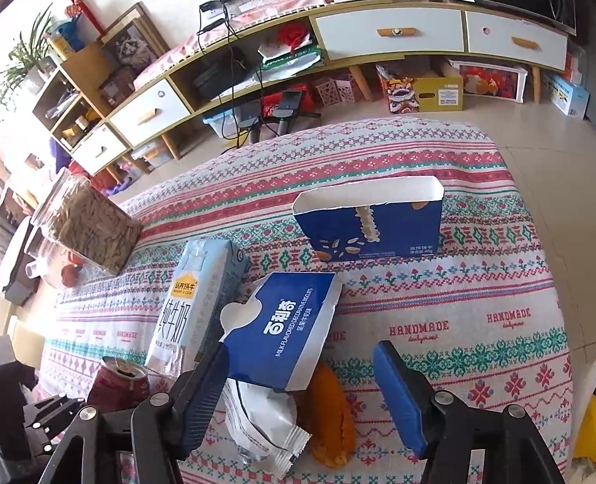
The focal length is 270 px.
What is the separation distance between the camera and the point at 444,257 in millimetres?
174

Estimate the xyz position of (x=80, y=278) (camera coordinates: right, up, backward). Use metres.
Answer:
(-0.379, -0.048, -0.349)

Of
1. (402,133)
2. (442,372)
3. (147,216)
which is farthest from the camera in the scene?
(147,216)

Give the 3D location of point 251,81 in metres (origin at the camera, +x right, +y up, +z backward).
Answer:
(-0.163, 0.572, -0.812)

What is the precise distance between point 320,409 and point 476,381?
0.330 ft

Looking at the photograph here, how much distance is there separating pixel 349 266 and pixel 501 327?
4.80 inches

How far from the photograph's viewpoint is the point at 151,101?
2.759 feet

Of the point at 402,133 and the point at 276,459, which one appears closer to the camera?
the point at 276,459

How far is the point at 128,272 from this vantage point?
0.936 ft

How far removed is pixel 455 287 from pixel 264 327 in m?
0.13

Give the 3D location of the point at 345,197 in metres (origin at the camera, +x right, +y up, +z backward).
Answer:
(0.028, 0.027, -0.158)

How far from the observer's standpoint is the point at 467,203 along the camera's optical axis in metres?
0.19

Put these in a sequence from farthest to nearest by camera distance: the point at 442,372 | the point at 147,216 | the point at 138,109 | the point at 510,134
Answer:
the point at 138,109, the point at 510,134, the point at 147,216, the point at 442,372

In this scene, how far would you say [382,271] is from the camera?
18.5 centimetres

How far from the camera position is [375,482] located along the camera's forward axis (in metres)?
0.11

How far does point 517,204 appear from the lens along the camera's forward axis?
0.591ft

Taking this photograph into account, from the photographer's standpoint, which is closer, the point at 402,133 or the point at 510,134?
the point at 402,133

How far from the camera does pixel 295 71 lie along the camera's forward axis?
0.75 metres

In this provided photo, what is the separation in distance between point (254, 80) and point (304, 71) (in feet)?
0.55

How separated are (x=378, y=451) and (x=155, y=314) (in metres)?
0.24

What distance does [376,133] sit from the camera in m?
0.27

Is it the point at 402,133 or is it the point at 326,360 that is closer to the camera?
the point at 326,360

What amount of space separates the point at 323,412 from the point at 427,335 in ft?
0.27
